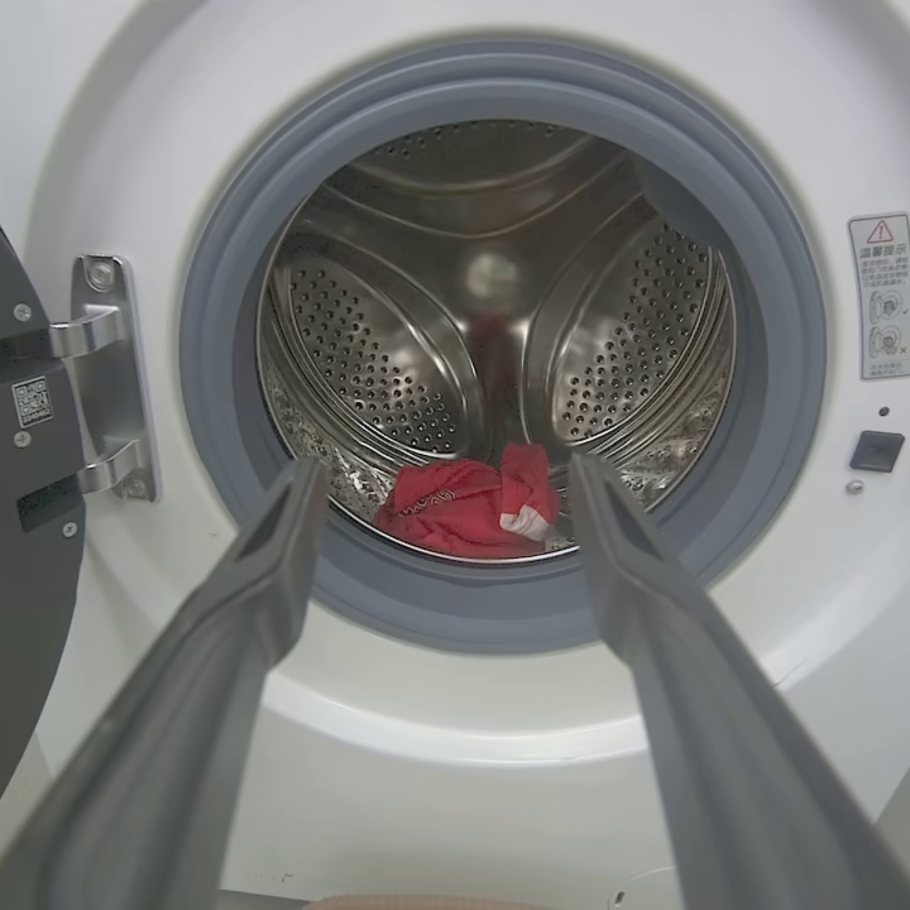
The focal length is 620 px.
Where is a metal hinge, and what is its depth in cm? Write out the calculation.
Pixel: (90, 339)
Endpoints: (81, 257), (112, 489)
Span in the image = sqrt((112 - 81)**2 + (489 - 257)**2) = 234 px
Actual span ~ 12.5 cm
Distance from the camera = focal length * actual span / span in the image = 620 * 12.5 / 234 = 33.1 cm
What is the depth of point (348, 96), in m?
0.279
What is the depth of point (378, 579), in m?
0.416
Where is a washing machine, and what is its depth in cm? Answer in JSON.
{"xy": [752, 248], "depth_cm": 29.4}
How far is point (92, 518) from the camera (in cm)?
37.6
